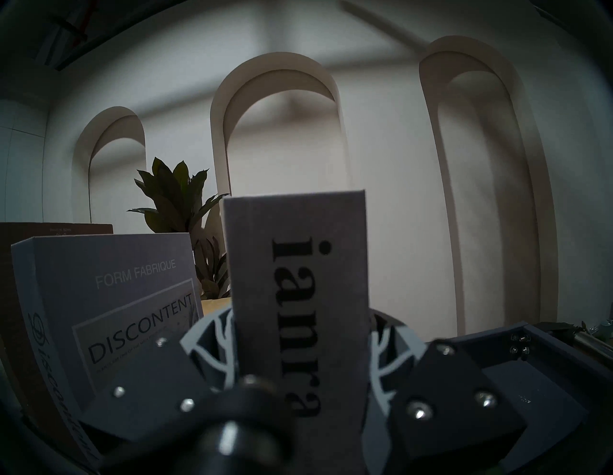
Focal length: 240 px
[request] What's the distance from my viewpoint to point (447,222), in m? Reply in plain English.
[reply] Point (447,222) has a depth from the camera of 1.237 m.
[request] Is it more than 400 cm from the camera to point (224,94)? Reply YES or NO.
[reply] NO
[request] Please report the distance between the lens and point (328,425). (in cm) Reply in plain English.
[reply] Looking through the camera, point (328,425) is about 9.0 cm away.
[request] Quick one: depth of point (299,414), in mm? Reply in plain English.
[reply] The distance between the lens and point (299,414) is 90 mm.
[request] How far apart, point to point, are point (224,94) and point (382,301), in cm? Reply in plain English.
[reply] A string stretched from point (224,94) to point (382,301) would measure 163.0 cm.
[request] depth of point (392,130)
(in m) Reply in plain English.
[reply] In this image, the depth of point (392,130) is roughly 1.265 m.
